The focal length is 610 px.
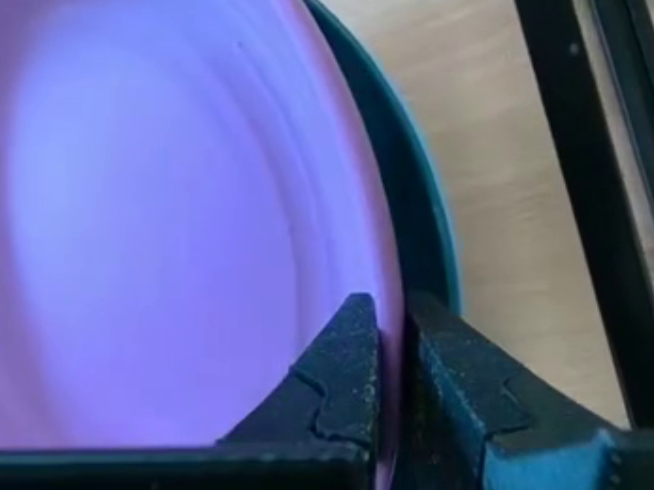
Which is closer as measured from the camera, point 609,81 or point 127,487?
point 127,487

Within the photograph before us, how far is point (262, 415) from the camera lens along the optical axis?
0.211 ft

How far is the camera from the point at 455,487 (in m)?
0.072

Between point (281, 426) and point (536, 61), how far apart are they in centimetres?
10.1

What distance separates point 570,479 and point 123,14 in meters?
0.155

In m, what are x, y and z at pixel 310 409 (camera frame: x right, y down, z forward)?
(-0.002, 0.017, 0.065)

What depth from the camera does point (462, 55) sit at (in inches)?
6.46

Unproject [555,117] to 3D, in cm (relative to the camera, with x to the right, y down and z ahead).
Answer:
(4.9, -2.7, 12.8)

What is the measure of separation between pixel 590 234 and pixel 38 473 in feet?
0.387

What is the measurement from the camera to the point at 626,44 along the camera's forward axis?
0.272 metres

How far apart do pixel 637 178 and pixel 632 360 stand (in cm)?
18.4

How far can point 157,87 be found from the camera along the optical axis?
161 millimetres

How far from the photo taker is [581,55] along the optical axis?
0.412ft

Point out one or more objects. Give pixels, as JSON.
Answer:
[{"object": "dark teal plate", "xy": [430, 283]}]

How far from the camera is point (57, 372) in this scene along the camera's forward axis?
19.4 cm

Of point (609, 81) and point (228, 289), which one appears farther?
point (609, 81)

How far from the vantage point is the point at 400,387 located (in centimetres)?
9.4

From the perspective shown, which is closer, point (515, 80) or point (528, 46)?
point (528, 46)
